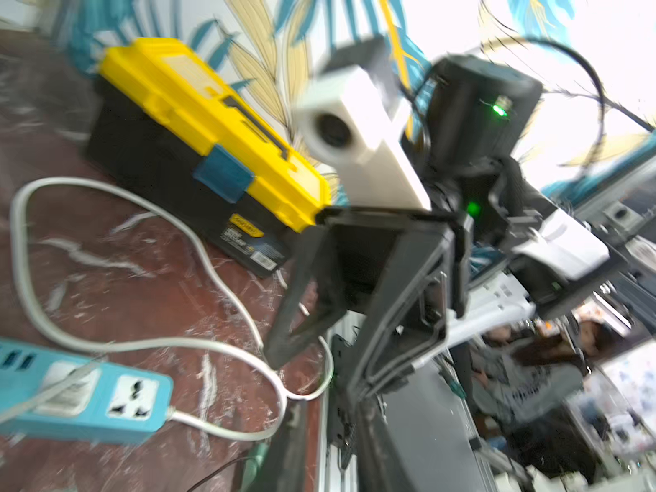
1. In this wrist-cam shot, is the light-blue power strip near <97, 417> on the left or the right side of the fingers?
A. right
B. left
B. left
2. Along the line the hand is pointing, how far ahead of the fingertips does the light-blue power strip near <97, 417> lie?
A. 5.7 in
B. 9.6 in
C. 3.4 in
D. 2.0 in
C. 3.4 in
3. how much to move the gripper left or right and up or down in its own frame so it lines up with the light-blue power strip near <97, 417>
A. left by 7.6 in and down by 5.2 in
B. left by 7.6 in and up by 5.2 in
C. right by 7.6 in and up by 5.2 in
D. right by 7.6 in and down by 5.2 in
A. left by 7.6 in and down by 5.2 in
